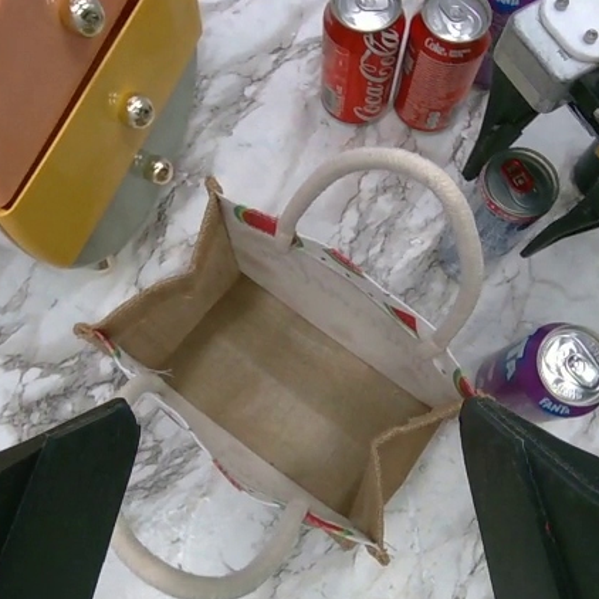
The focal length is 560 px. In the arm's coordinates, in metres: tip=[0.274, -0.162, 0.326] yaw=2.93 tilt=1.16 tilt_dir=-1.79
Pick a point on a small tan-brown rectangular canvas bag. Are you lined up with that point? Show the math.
Small tan-brown rectangular canvas bag: pixel (291, 369)
Going straight down, the gripper lands at: (301, 471)
Gap right in the image ≈ -0.010 m
Gap up in the image ≈ 0.083 m
Image right, in the arm's axes = (cos(yaw), sin(yaw)) = (cos(2.93), sin(2.93)) = (-0.978, 0.210)
Image up, in the arm's axes = (-sin(yaw), cos(yaw)) = (-0.210, -0.978)
Move = gap right × image right + gap up × image up = -0.010 × (-0.978, 0.210) + 0.083 × (-0.210, -0.978) = (-0.008, -0.083) m
Goal = tip + move = (0.274, -0.162) + (-0.008, -0.083) = (0.266, -0.245) m
Length of the move = √((-0.008)² + (-0.083)²) = 0.083 m
Lined up (within 0.02 m)? 0.083 ≥ 0.02, so no
